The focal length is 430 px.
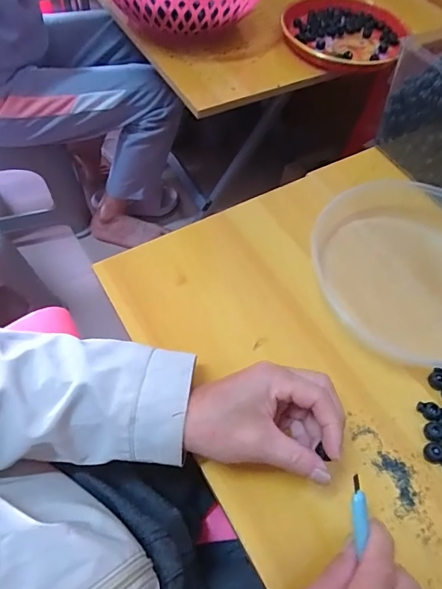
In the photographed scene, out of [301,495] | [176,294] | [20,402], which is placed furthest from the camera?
[176,294]

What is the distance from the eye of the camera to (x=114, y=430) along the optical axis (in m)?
0.329

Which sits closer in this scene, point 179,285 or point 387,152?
point 179,285

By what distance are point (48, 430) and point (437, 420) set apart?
329mm

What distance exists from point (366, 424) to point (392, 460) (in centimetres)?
3.5

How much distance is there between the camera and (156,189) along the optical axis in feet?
3.426

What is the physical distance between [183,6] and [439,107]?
0.389 meters

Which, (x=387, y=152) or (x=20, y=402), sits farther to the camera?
(x=387, y=152)

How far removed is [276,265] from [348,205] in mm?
112

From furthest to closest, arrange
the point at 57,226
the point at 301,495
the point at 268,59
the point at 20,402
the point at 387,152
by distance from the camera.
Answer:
1. the point at 57,226
2. the point at 268,59
3. the point at 387,152
4. the point at 301,495
5. the point at 20,402

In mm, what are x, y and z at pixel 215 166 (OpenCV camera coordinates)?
(-19, -405, 1357)

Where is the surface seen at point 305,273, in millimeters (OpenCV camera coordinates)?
(92, -24, 478)

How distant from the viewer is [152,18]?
2.131 ft

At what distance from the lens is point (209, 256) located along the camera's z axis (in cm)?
47.7

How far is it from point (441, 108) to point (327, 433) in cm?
40.0

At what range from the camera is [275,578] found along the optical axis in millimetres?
333

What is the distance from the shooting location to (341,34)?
767 millimetres

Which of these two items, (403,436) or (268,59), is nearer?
(403,436)

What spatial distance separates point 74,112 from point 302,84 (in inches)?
16.29

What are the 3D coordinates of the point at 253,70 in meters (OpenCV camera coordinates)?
(0.054, -0.369, 0.705)

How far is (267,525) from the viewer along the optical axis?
35.4 centimetres

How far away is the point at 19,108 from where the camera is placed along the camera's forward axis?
75.0 cm

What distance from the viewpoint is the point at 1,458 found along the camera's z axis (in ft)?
1.086
